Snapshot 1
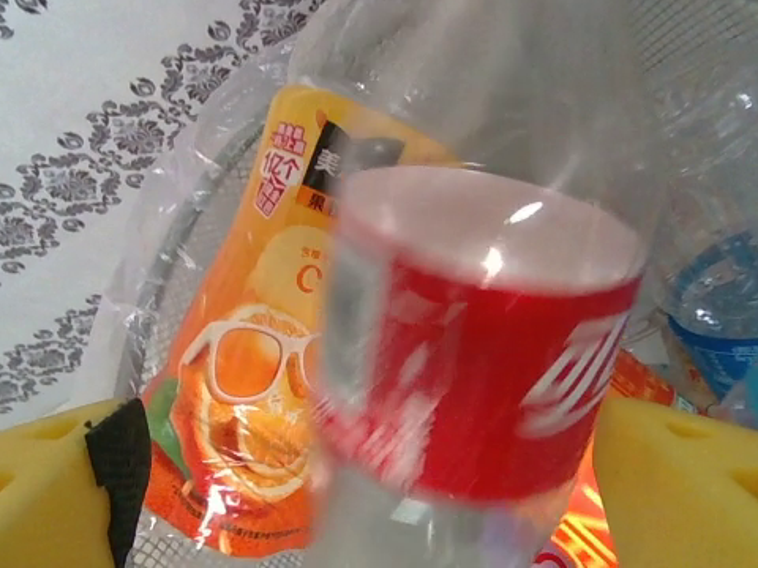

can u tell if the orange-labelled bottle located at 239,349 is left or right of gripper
To reach the orange-labelled bottle located at 239,349, the hand has to go left.
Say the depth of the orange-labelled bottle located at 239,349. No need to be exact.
The orange-labelled bottle located at 239,349 lies at roughly 0.16m from the camera.
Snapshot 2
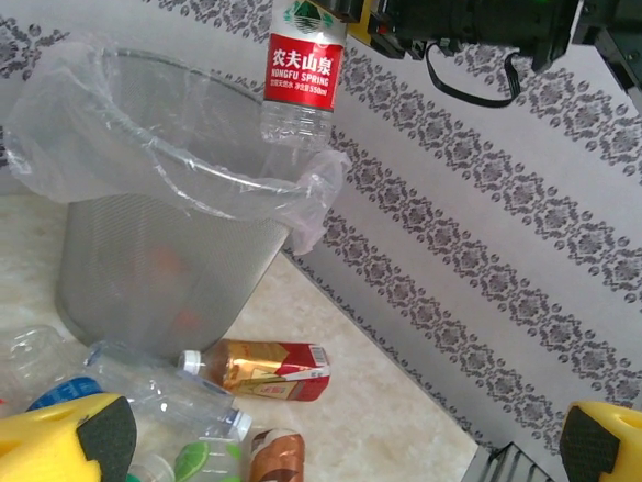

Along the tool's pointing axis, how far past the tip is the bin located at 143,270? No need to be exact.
Looking down the gripper's axis, the fingertips are behind the bin located at 143,270 by 0.30m.
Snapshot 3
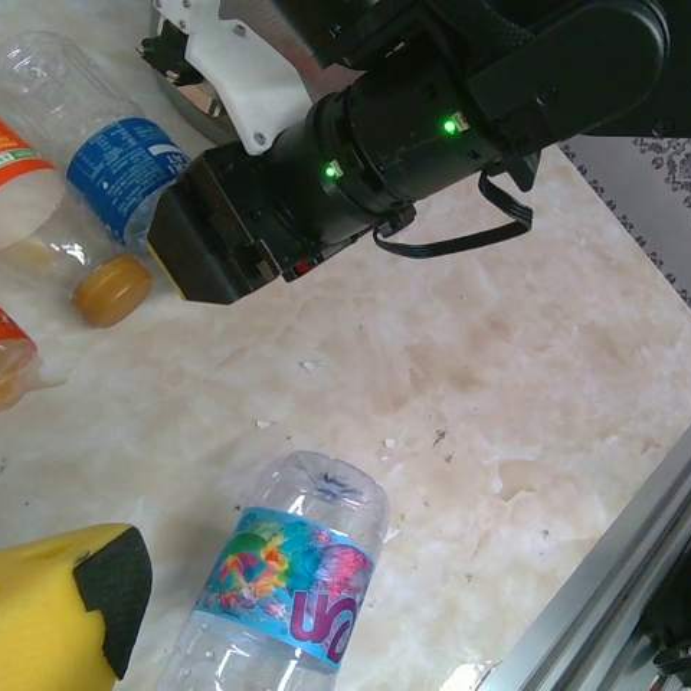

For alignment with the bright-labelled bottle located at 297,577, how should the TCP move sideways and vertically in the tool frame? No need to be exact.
Aiming the tool tip at the bright-labelled bottle located at 297,577 without moving forward requires 0.05m left and 0.12m down.
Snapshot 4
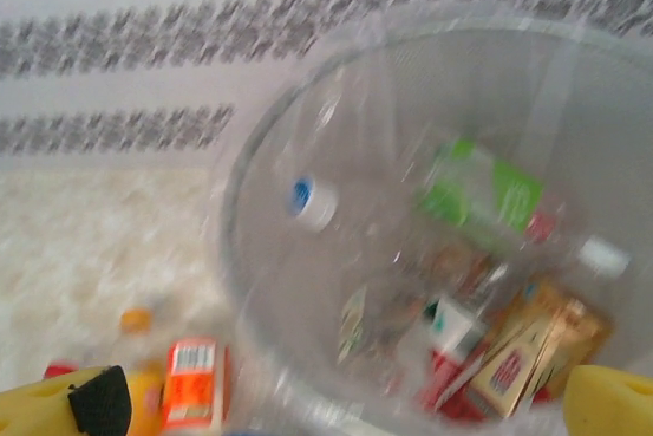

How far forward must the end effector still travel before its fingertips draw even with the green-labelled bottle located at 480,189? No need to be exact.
The gripper's remaining advance to be level with the green-labelled bottle located at 480,189 is 0.23m.
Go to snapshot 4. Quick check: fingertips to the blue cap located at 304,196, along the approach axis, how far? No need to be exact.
Ignoring sideways offset, the blue cap located at 304,196 is ahead of the fingertips along the tool axis by 0.19m.
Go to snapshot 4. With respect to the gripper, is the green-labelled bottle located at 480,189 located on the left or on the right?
Compared with the jaws, the green-labelled bottle located at 480,189 is off to the right.
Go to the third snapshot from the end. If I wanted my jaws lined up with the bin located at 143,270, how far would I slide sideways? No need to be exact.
In the left-right direction, the bin located at 143,270 is displaced from the claw by 0.20m left.
